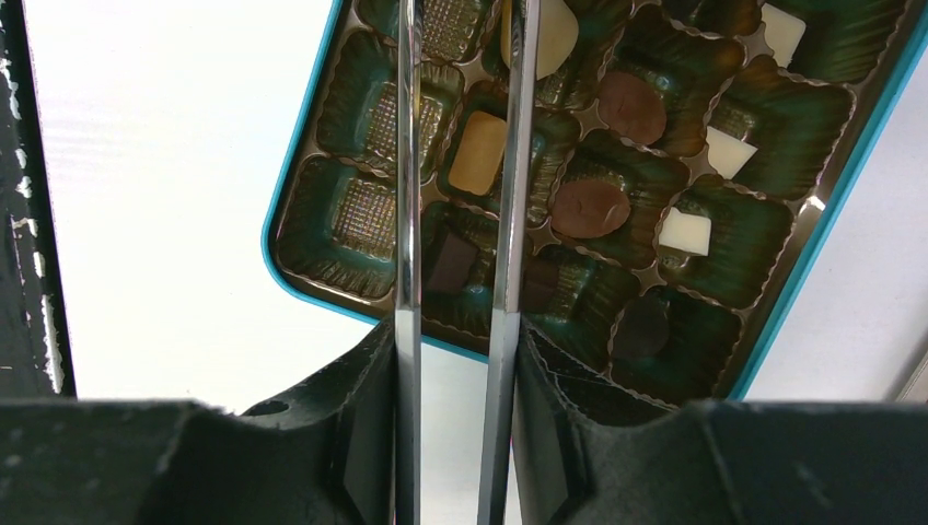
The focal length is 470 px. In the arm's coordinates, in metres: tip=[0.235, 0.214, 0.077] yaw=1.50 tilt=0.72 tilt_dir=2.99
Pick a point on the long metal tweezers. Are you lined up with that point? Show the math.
Long metal tweezers: at (523, 49)
Where the gripper would land if it went straight down: (451, 289)
Gap right in the picture ≈ 0.016 m
Gap up in the picture ≈ 0.074 m
Picture right, in the arm's axes = (cos(yaw), sin(yaw)) = (cos(1.50), sin(1.50)) = (0.071, 0.997)
Picture up, in the arm's axes = (-sin(yaw), cos(yaw)) = (-0.997, 0.071)
Move = gap right × picture right + gap up × picture up = 0.016 × (0.071, 0.997) + 0.074 × (-0.997, 0.071) = (-0.073, 0.021) m
New position = tip + move = (0.235, 0.214) + (-0.073, 0.021) = (0.162, 0.235) m
Length of the move = √((-0.073)² + 0.021²) = 0.076 m
Lined up (within 0.02 m)? 0.076 ≥ 0.02, so no
